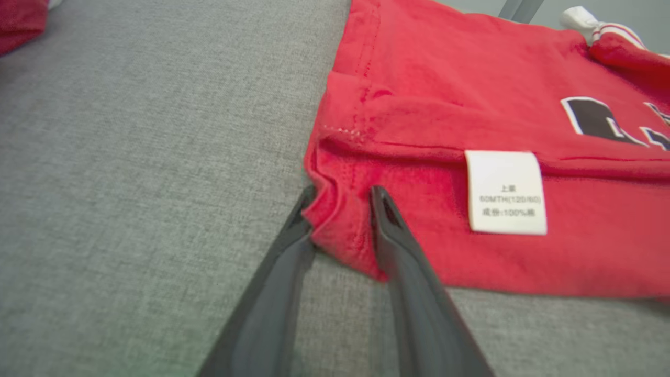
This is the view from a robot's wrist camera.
[INFO] the surface at <457, 87> depth (from camera) (inches): 6
[INFO] est. distance the surface at <345, 159> to the surface at <514, 132> (inches): 3
[INFO] the surface at <336, 142> distance from lens (inches): 4
[INFO] the surface at <345, 159> camera distance (inches): 4
[INFO] depth reading for the surface at <510, 171> (inches): 4
[INFO] the surface at <261, 143> distance to camera (inches): 4
